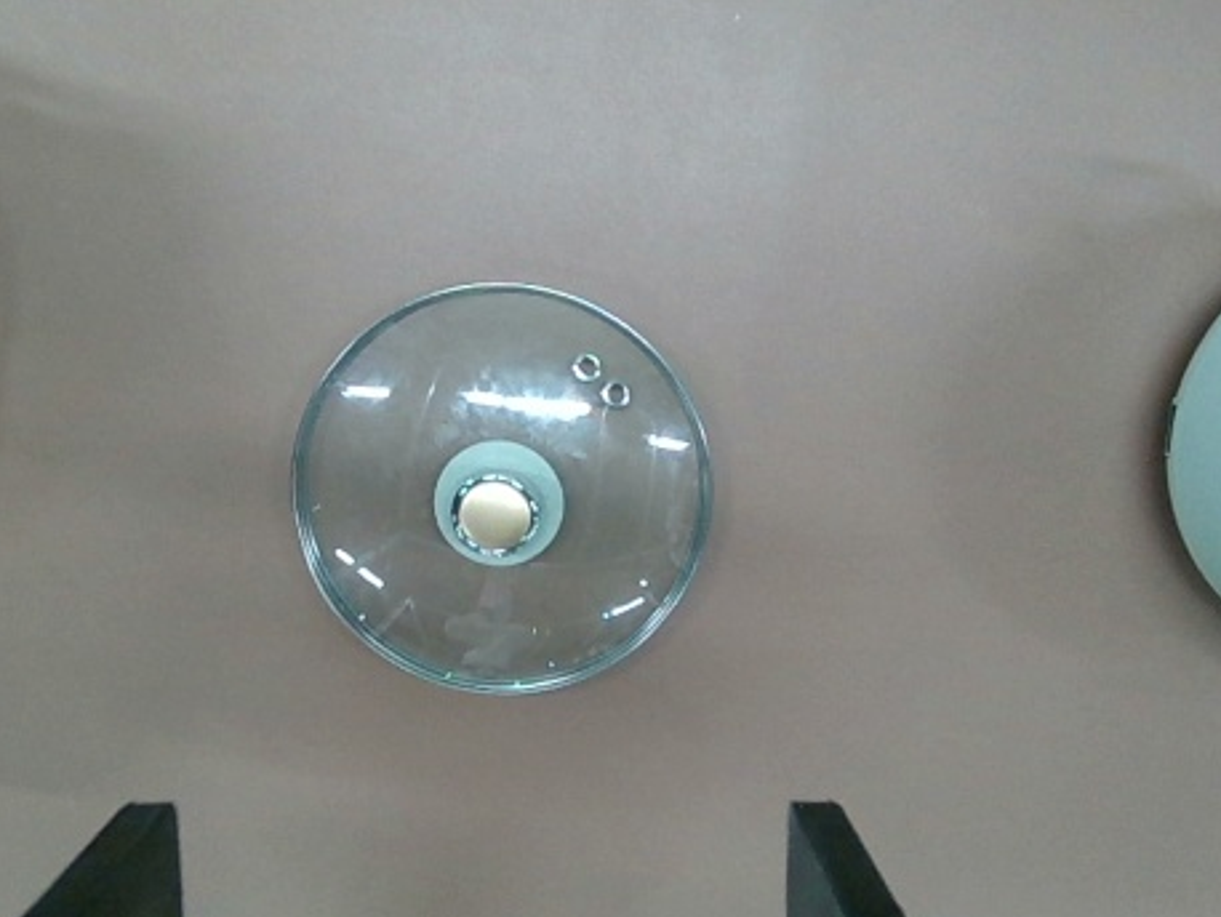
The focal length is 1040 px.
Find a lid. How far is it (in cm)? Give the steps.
Pixel: (505, 462)
Opposite edges: (294, 487), (710, 487)
Size in the image = 710 - 294 = 416 px
True size ~ 23.9 cm
Depth = focal length * true size / size in the image = 1040 * 23.9 / 416 = 59.8 cm
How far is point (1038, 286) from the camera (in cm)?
57.0
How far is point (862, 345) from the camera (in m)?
0.577
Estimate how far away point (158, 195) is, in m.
0.569
